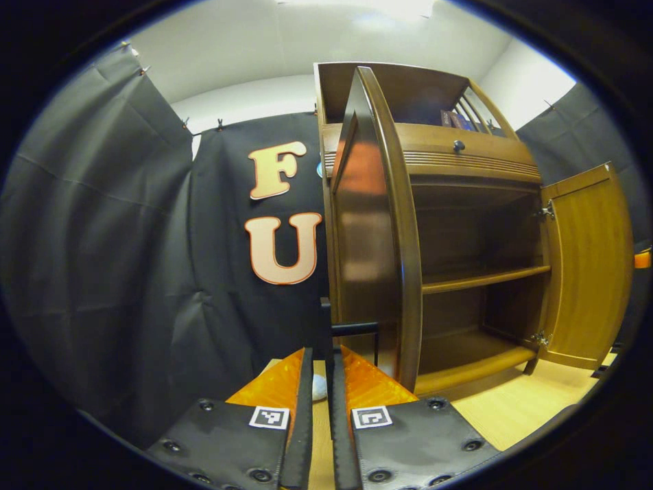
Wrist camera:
Prompt: Looking at this photo, is the spot at (219, 139) farther from the camera than the spot at (173, 136)?
Response: yes

Prompt: Checking: how far is the spot at (219, 139) from the spot at (248, 373)?
Response: 1440 millimeters

Prompt: What's the distance to the spot at (229, 104) from the camera position?
Response: 1136 millimeters

Prompt: What's the as-the-crow-flies distance from the spot at (173, 136) to the spot at (229, 104)?
Response: 625 millimeters

Prompt: depth of the spot at (234, 381)
Response: 782 millimeters

Prompt: From this vantage point, how far off is the spot at (264, 189)?
Response: 933 millimeters

Prompt: Give me the depth of the spot at (248, 373).
Response: 849 millimeters

Prompt: Estimate depth: the spot at (294, 235).
Response: 906 millimeters

